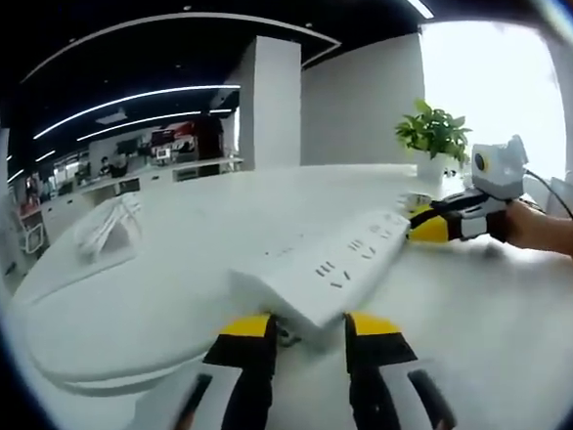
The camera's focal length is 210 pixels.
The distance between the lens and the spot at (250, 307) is 14 cm.
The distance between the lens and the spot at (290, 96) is 257 cm.
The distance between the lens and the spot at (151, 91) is 320 cm.
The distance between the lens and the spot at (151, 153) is 411 cm.
